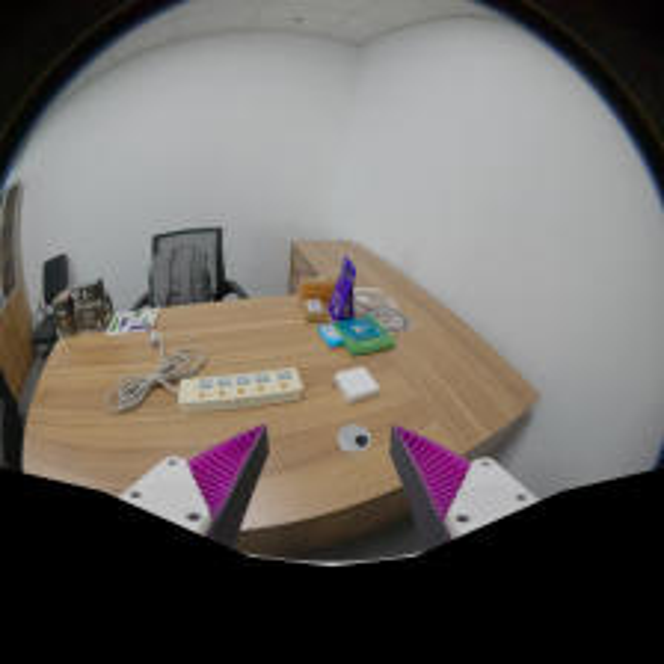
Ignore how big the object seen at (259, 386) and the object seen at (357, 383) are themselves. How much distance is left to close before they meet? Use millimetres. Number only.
84
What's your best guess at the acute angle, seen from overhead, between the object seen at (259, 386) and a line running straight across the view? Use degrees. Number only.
18
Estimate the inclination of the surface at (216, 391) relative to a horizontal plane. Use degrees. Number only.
1
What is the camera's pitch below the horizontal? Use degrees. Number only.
34
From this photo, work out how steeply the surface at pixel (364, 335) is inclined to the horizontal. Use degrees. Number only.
4
